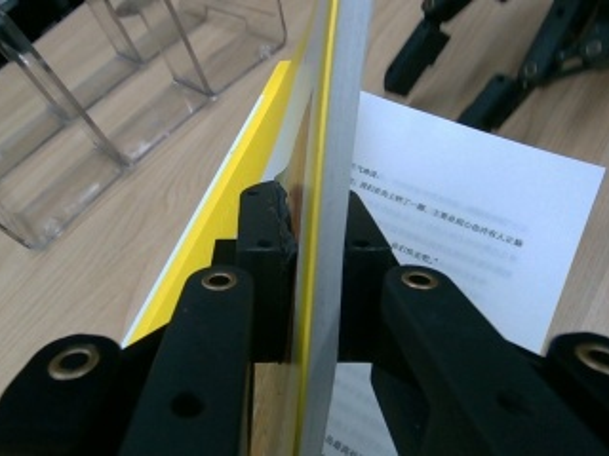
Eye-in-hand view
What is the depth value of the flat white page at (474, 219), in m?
0.169 m
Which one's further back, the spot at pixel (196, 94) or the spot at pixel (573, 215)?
the spot at pixel (196, 94)
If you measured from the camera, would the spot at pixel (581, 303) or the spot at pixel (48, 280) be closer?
the spot at pixel (581, 303)
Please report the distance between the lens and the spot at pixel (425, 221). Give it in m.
0.172 m
